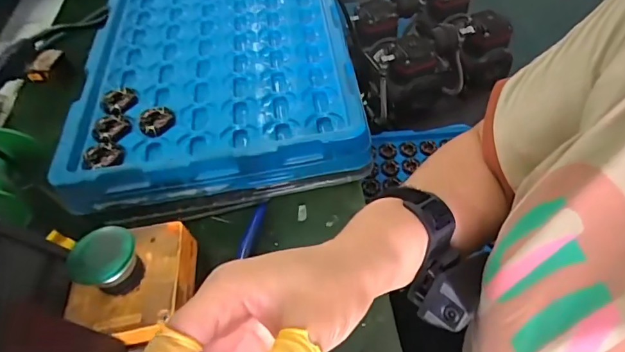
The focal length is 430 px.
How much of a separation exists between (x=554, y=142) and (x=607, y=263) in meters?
0.089

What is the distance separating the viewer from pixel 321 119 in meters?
0.414

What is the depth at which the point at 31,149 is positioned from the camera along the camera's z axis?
0.441 m

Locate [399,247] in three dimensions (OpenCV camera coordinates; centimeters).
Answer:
(5.3, 4.3, 26.1)

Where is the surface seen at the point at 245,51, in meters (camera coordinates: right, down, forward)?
(-0.074, -0.142, 0.491)

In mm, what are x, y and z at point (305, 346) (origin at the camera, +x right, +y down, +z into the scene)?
(-2, 72, 192)

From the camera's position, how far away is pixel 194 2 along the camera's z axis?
56.4 centimetres

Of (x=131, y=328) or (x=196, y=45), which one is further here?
(x=196, y=45)

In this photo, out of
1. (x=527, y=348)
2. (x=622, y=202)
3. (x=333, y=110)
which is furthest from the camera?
(x=333, y=110)

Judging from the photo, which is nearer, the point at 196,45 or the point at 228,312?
the point at 228,312

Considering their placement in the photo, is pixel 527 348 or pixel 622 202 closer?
pixel 622 202

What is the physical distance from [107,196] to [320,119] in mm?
195

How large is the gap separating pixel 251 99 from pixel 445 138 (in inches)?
18.45

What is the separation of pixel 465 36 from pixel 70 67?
0.701 meters

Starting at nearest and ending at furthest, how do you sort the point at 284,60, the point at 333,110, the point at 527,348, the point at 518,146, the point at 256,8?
the point at 527,348
the point at 518,146
the point at 333,110
the point at 284,60
the point at 256,8

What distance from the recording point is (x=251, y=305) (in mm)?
206

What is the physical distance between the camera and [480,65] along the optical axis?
2.921 feet

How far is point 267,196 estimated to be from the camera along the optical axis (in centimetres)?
41.3

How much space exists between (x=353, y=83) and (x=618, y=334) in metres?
0.293

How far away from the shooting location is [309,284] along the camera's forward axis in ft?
0.689

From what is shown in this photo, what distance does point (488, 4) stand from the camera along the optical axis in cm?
116.1

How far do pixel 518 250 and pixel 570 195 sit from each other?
1.73 inches

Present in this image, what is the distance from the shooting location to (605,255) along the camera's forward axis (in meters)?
0.203
